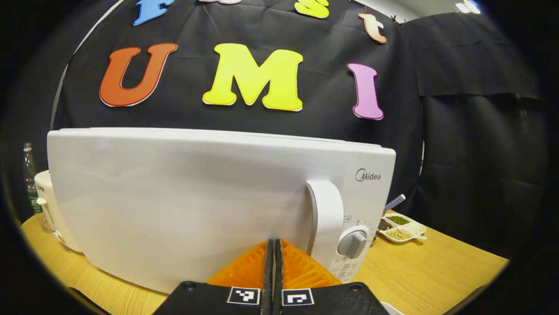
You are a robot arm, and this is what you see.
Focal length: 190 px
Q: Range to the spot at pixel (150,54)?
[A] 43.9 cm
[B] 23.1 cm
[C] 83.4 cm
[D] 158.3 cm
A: A
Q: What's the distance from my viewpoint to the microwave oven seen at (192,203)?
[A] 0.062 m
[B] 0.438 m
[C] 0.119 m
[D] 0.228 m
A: C
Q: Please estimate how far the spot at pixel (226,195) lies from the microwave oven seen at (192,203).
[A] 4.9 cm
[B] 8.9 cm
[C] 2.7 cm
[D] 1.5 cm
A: C
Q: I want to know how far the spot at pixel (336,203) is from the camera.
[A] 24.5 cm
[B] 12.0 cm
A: B
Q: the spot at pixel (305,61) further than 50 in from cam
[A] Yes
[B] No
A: B
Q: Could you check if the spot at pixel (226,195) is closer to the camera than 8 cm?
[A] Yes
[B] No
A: B
